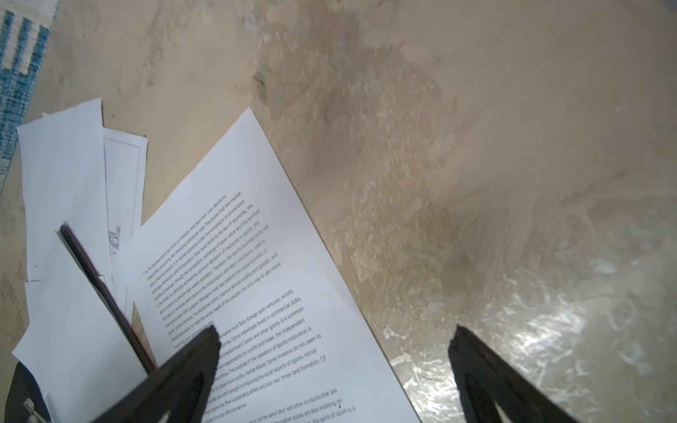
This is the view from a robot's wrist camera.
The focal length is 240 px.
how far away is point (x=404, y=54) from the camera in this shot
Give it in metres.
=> Somewhere near 0.128 metres.
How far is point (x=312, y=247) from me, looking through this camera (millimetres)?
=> About 155 millimetres from the camera.
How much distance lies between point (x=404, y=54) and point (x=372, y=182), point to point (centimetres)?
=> The distance is about 6.6 centimetres.
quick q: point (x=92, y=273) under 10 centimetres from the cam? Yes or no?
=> no
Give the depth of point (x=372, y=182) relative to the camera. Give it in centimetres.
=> The depth is 13.8 centimetres.
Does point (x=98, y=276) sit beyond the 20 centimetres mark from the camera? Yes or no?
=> yes
